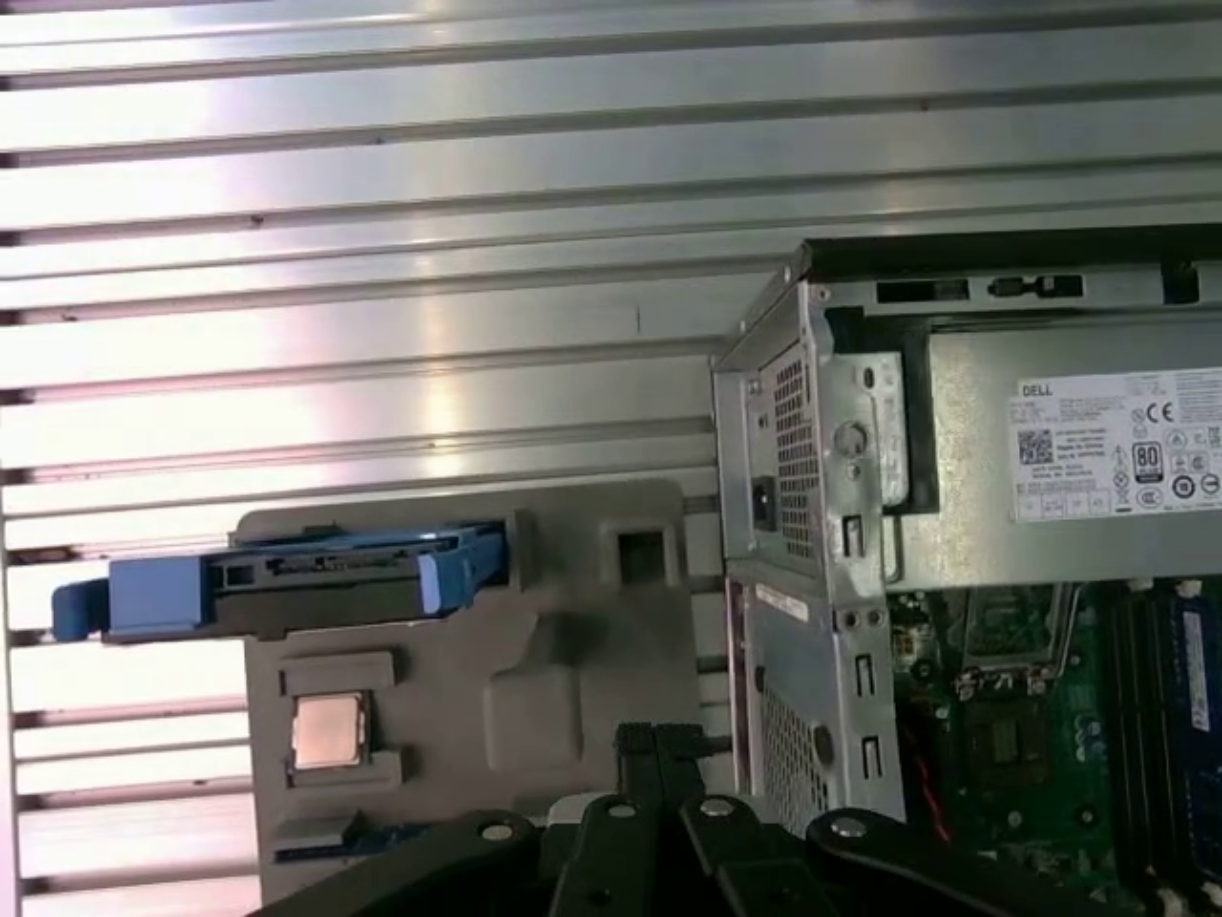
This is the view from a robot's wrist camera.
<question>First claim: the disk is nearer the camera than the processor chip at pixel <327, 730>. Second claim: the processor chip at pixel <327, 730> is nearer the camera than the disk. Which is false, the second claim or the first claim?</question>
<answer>the second claim</answer>
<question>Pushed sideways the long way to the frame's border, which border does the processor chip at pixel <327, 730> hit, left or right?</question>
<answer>right</answer>
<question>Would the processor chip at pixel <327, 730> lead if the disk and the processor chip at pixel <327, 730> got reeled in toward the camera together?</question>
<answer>no</answer>
